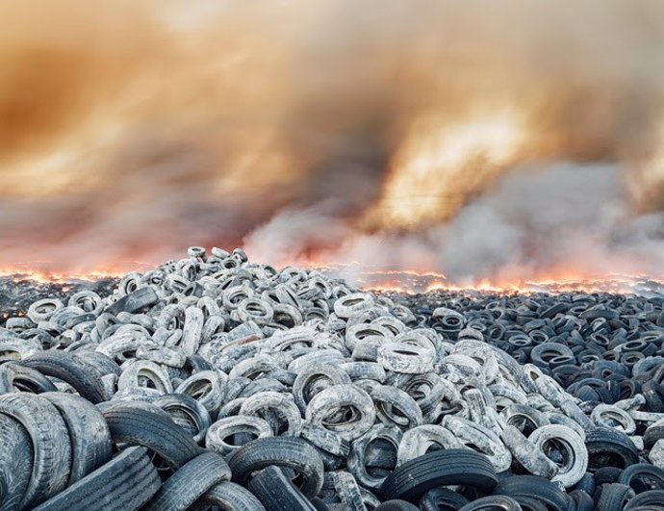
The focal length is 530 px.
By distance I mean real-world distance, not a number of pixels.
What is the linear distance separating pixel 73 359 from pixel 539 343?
400 inches

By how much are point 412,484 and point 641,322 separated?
12.2m

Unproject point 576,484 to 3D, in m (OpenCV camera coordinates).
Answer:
(2.60, 2.44, 5.64)

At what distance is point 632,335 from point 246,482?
1115 centimetres

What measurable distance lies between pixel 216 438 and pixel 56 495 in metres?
1.86

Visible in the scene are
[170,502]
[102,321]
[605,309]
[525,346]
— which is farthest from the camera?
[605,309]

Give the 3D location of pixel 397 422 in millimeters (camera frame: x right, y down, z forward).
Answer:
(716, 1818, 5762)

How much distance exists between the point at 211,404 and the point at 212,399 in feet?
0.19

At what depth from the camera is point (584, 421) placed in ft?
23.3

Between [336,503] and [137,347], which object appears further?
[137,347]

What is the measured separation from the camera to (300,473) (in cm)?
453

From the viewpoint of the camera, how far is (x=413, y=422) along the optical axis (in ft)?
18.6

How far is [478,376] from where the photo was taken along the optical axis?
22.8 ft

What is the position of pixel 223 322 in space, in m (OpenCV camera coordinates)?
(-1.93, 1.20, 9.46)

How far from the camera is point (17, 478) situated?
3318mm

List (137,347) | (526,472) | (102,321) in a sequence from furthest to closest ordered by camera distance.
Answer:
1. (102,321)
2. (137,347)
3. (526,472)

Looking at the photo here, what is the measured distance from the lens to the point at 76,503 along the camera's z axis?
3.23 m

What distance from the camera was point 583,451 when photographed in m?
5.85

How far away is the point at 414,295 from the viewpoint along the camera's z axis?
22.1 meters

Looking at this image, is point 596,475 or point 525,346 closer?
point 596,475

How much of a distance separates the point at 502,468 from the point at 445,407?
94 cm

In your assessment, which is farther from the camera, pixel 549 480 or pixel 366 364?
pixel 366 364

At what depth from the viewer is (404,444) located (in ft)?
17.2
